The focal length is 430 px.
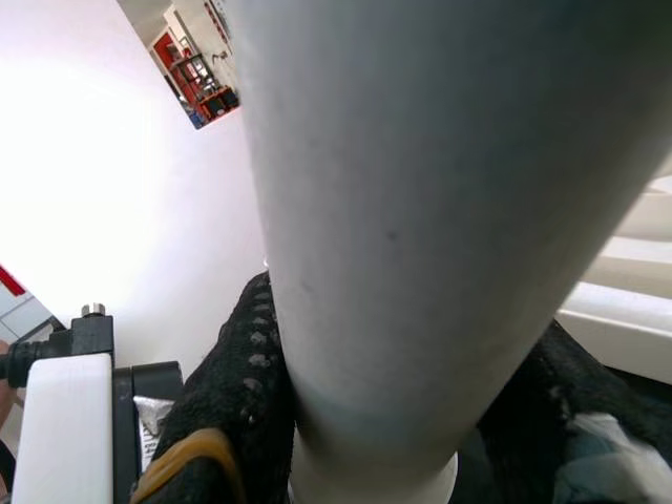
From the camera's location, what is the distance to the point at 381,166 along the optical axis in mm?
40

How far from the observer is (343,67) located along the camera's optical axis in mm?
37

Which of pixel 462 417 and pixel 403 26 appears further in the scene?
pixel 462 417

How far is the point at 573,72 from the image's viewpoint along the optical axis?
1.34 inches

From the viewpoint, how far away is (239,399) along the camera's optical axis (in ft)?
0.186

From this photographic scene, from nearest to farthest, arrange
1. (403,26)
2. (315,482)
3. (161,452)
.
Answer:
1. (403,26)
2. (161,452)
3. (315,482)

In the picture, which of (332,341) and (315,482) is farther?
(315,482)

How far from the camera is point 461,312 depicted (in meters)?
0.050

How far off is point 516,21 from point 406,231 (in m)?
0.020

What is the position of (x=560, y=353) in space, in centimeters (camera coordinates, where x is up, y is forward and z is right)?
(-1.6, 6.4, 3.3)

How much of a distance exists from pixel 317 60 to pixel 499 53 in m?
0.015

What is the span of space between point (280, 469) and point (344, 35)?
0.060 meters

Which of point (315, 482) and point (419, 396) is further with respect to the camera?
point (315, 482)

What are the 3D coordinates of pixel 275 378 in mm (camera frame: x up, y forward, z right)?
(-19, 61, -9)

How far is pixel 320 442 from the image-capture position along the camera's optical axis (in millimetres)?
68

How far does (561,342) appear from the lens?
0.217 ft

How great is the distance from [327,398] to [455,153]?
0.037 metres

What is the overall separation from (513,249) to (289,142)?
26 mm

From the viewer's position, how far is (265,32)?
4.0cm

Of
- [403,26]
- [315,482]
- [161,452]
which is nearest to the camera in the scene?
[403,26]

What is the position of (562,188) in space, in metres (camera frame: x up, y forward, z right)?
(0.005, 0.040, 0.021)

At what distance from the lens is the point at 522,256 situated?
0.045m

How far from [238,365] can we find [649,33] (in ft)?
0.190
